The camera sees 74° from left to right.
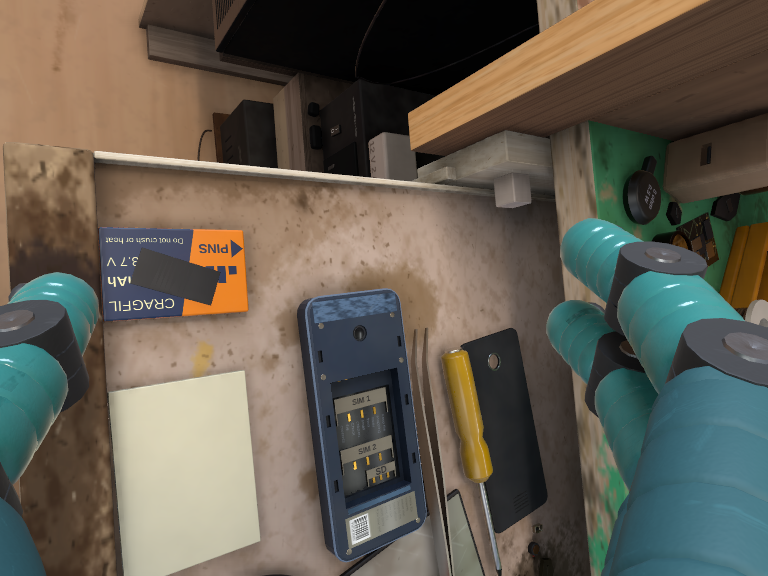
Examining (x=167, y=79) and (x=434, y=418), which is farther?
(x=167, y=79)

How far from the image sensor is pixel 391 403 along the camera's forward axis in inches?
9.56

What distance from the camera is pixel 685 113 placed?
245mm

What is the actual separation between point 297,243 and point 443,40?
70.4 centimetres

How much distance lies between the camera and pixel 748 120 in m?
0.250

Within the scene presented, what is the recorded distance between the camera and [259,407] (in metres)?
0.213

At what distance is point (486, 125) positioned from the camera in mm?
240

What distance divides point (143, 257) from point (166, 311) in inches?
0.85

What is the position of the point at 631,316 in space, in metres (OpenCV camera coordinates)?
(0.046, 0.005, 0.095)

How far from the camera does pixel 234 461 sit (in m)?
0.203

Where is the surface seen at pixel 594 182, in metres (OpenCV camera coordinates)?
(0.102, -0.051, 0.244)

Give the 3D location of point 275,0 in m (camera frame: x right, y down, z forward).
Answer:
(-0.145, -0.383, 0.672)

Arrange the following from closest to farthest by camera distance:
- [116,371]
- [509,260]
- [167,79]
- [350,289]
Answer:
[116,371]
[350,289]
[509,260]
[167,79]

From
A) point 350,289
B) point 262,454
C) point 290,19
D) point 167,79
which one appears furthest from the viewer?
point 167,79

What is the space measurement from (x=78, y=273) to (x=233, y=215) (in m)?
0.063

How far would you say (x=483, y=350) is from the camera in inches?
11.25

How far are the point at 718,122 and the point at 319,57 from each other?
69.8 cm

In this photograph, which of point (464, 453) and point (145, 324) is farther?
point (464, 453)

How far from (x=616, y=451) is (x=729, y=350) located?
34mm

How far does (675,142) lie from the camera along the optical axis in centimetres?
27.8

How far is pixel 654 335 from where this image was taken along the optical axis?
85 millimetres

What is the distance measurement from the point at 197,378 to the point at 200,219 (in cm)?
6.4
